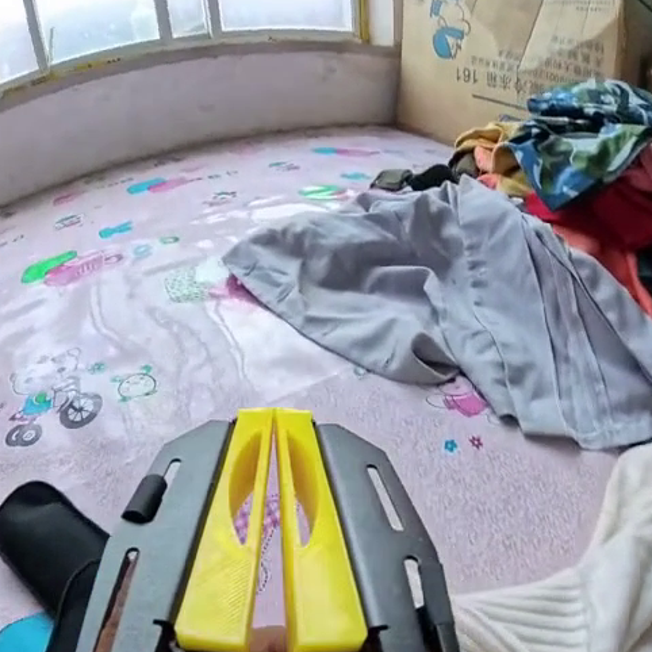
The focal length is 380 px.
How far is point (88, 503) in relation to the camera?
11.80 inches

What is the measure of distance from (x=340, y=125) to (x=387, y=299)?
1.749 metres

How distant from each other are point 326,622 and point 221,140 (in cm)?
197.9

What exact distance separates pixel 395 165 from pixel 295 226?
2.829 feet

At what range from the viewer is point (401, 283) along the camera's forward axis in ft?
2.050

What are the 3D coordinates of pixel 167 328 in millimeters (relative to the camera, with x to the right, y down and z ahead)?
(-236, -3, 541)

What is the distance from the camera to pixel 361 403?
1.438 feet

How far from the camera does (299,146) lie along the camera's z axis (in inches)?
61.58

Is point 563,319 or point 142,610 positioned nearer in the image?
point 142,610

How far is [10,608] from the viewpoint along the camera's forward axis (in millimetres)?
194

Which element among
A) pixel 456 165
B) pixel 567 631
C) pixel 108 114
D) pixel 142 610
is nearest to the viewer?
pixel 142 610

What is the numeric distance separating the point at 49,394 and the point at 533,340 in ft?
2.252

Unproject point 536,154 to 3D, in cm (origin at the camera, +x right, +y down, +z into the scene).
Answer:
(36.8, -30.9, 59.9)

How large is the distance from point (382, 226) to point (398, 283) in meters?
0.113

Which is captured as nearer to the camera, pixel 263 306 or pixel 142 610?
pixel 142 610

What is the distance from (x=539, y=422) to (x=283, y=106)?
6.147 ft

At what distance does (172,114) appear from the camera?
5.007ft

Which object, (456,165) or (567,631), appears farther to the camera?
(456,165)

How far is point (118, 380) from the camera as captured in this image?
1.471 feet

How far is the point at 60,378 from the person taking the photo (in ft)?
1.470

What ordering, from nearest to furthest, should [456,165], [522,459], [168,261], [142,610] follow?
[142,610]
[522,459]
[168,261]
[456,165]

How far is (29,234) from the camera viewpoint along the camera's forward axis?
0.937 meters

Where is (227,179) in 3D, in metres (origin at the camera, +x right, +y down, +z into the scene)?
(-0.296, -0.483, 1.183)
